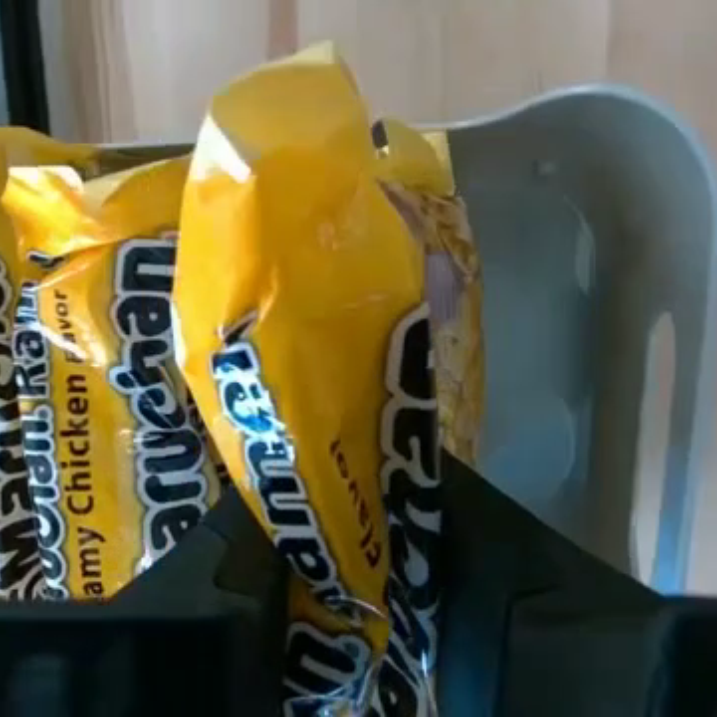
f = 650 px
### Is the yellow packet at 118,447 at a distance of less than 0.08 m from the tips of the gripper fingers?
yes

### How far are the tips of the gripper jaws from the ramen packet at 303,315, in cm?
roughly 4.9 cm

